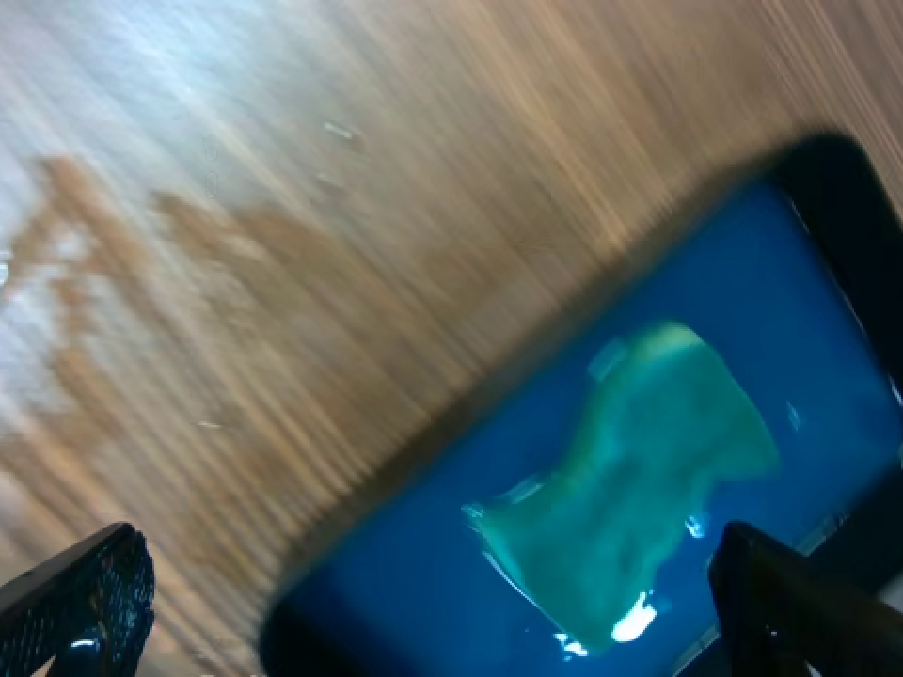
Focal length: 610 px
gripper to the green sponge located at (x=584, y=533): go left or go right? right
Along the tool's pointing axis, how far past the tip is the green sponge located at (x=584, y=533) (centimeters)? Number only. 10.2
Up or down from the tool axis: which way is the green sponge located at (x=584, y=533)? down
